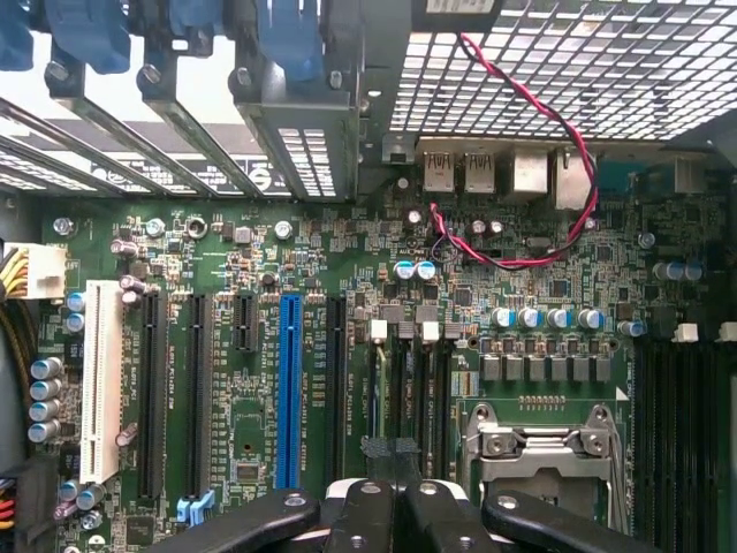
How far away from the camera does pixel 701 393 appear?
0.210 metres

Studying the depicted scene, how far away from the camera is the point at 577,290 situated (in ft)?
0.703

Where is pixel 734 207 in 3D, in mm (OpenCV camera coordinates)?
(177, -36, 216)

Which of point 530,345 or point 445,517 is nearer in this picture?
point 445,517

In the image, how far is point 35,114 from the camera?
4.52 inches

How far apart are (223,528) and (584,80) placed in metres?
0.144

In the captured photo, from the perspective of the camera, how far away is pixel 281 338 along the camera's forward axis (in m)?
0.201

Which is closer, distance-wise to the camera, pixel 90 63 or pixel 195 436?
pixel 90 63

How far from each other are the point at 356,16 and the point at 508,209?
0.138 metres

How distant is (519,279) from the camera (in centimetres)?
21.4

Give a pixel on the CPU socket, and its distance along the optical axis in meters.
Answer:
[541, 442], 0.206 meters

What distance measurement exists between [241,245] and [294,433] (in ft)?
0.291

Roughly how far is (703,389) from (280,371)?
196 millimetres

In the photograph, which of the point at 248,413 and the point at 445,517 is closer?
the point at 445,517

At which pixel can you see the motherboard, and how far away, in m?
(232, 461), 0.207 m

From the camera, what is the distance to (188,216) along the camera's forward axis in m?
0.210

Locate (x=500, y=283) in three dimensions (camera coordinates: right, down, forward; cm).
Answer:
(6.2, 0.1, 21.3)

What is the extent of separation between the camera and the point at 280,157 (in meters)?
0.140

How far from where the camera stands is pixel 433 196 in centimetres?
21.1
